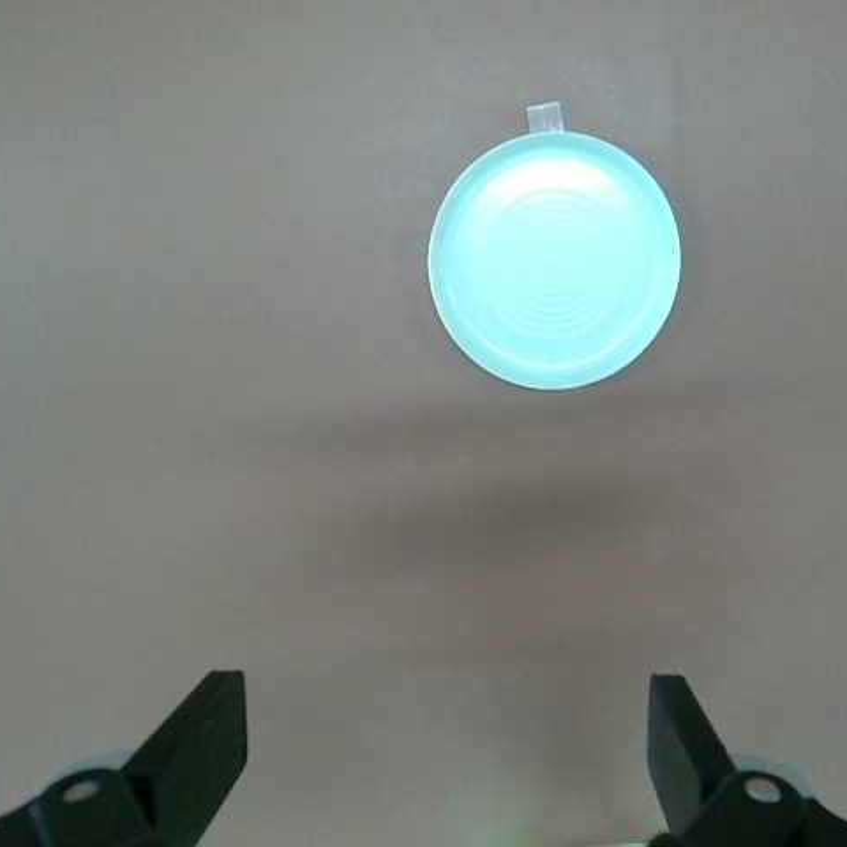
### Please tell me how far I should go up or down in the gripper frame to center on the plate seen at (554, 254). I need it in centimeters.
16.2 up

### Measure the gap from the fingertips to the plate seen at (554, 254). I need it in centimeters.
39.9

